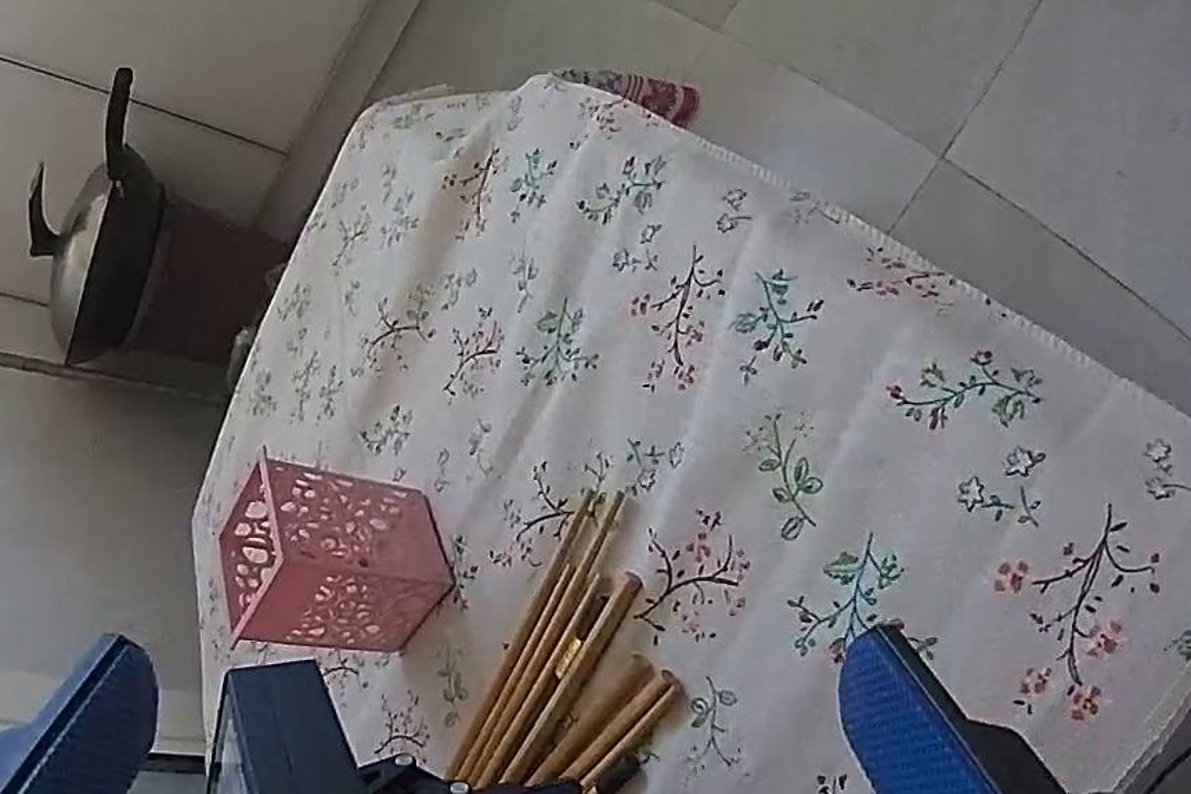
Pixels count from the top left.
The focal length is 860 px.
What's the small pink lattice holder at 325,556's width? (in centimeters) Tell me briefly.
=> The width across the small pink lattice holder at 325,556 works out to 9.2 cm.
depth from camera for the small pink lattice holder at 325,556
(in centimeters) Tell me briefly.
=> The z-distance from the camera to the small pink lattice holder at 325,556 is 40.1 cm.
